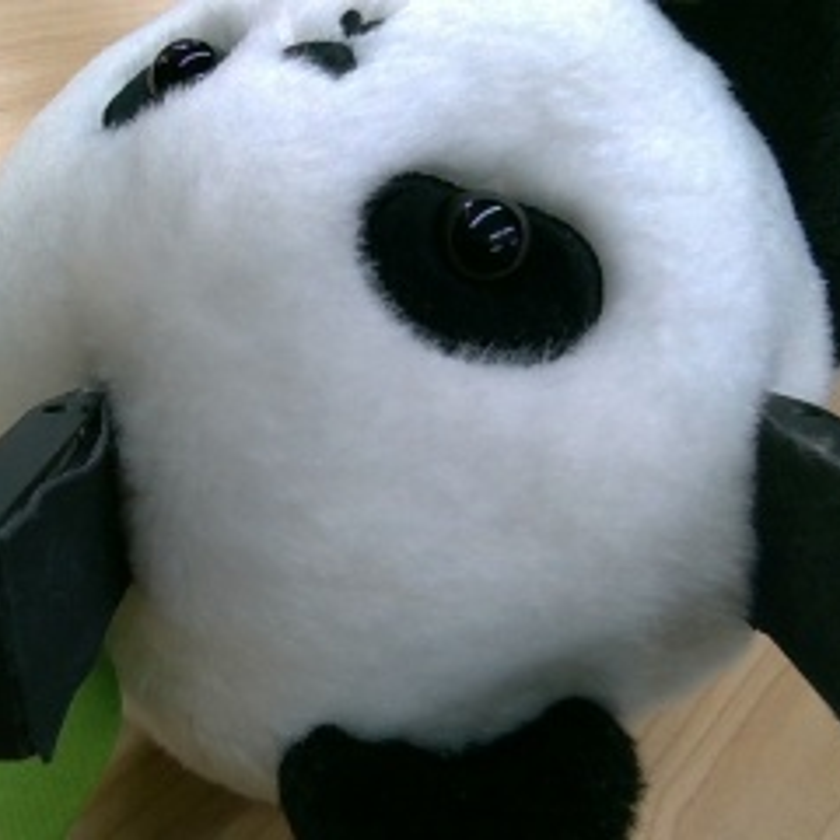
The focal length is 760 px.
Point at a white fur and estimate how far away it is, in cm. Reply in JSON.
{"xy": [446, 537], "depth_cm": 7.5}
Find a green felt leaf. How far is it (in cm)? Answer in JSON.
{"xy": [26, 796], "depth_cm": 9.8}
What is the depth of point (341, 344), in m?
0.076
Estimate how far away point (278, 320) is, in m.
0.077
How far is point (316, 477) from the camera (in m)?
0.076
